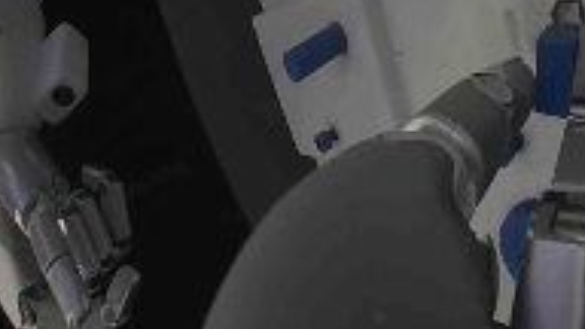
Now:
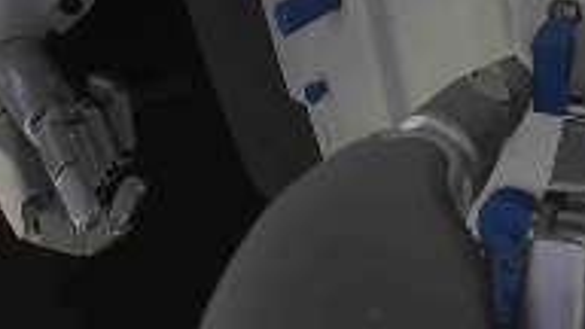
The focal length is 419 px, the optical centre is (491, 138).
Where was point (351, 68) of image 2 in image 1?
[361, 110]
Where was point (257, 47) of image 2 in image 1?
[262, 108]
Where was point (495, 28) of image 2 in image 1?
[501, 42]
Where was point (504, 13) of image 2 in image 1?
[509, 25]
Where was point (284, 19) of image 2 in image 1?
[294, 65]
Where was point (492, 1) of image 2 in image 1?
[497, 15]
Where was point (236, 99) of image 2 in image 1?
[242, 168]
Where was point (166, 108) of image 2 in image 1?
[170, 190]
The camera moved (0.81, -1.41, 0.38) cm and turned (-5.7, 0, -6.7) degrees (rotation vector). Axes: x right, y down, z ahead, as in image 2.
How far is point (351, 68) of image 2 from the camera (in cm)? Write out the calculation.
Match in image 1: (361, 110)
Lens distortion: too large to triangulate
Depth by eye: about 24.4 cm
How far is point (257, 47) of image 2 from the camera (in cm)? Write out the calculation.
Match in image 1: (262, 108)
Lens distortion: too large to triangulate
Depth by eye: about 36.5 cm
